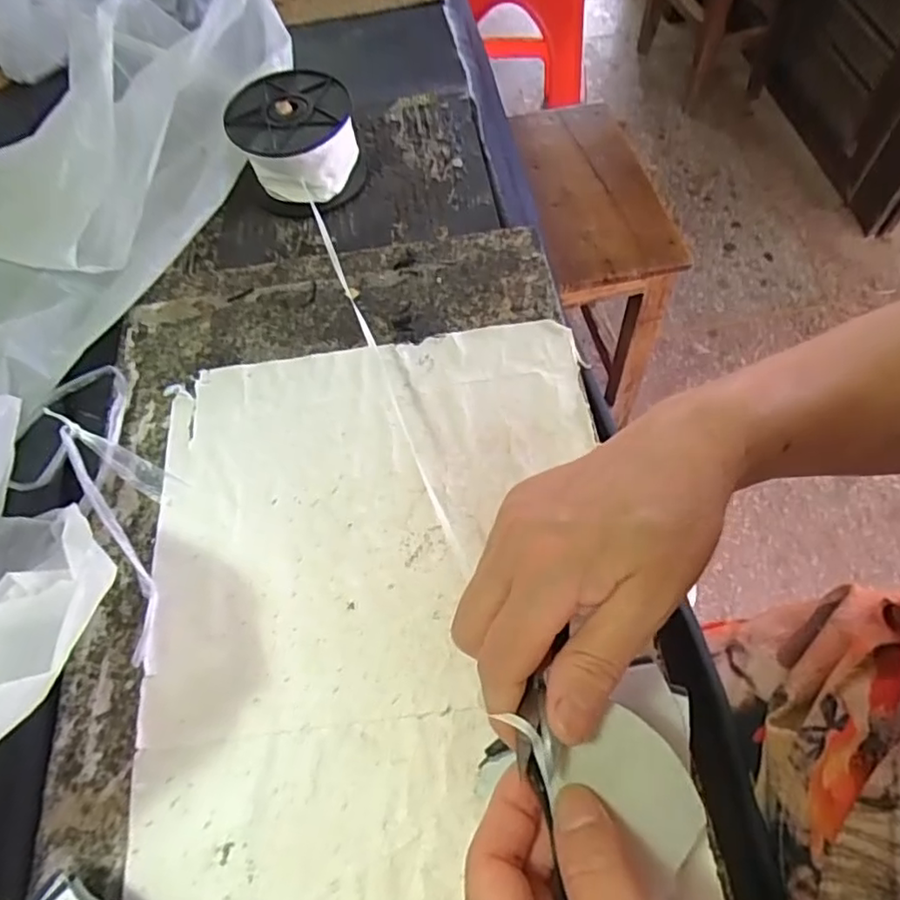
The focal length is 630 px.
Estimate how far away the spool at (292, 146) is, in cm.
48.4
